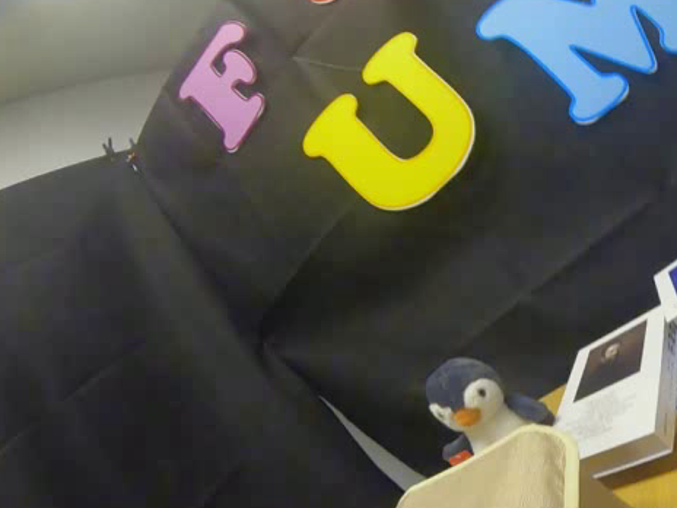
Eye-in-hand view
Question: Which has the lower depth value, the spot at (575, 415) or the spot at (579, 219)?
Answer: spot at (575, 415)

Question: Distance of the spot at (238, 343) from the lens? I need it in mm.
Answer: 1194

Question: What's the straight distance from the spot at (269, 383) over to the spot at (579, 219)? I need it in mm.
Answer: 833

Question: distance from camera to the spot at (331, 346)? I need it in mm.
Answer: 1190

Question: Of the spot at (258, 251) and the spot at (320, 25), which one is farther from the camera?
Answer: spot at (258, 251)

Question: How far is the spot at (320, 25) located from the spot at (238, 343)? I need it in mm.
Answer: 867

